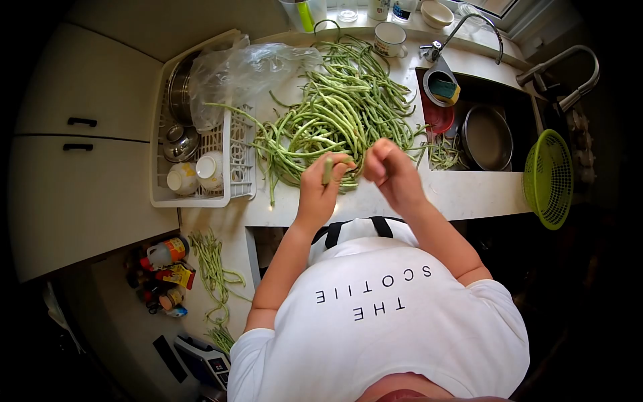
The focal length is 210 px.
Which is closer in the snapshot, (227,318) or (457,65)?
(457,65)

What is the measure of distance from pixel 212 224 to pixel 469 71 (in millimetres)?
1019

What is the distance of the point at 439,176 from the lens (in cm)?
50.8

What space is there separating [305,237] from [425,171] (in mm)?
393

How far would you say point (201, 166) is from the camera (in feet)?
1.525

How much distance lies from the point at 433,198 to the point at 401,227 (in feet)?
0.592

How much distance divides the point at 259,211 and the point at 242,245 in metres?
0.135

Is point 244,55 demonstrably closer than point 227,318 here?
Yes

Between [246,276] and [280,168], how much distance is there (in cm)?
38.3

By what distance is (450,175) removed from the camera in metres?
0.500

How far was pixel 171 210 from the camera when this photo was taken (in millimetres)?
578

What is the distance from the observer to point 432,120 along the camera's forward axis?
0.704 meters

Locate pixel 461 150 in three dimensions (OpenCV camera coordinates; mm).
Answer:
(571, -191, 689)

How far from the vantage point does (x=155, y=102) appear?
457 millimetres

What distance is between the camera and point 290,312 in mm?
238

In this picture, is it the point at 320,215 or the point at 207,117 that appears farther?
the point at 207,117

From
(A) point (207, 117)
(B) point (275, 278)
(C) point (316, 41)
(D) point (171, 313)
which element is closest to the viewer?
(B) point (275, 278)

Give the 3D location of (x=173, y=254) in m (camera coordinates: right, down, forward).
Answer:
(-0.539, 0.208, 0.576)

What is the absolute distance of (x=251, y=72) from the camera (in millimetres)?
370

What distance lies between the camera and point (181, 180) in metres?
0.509

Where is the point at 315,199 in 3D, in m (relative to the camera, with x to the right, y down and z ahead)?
(-0.010, 0.004, 0.300)

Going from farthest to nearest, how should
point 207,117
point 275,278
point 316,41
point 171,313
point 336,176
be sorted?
point 171,313, point 316,41, point 207,117, point 275,278, point 336,176

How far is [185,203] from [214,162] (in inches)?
6.39
